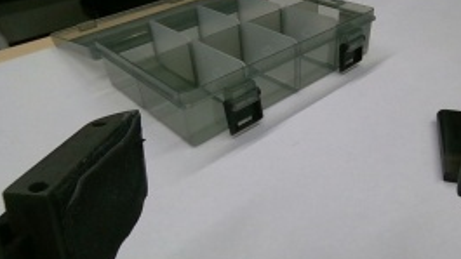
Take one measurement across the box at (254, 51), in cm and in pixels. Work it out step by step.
Actual span ≈ 21.2 cm
Edge pixels: (121, 90), (373, 17)
Span in pixels = √((373 − 121)² + (90 − 17)²) = 262 px
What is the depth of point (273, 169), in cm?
22.2
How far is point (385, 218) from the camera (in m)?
0.190
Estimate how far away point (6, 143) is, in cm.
25.4
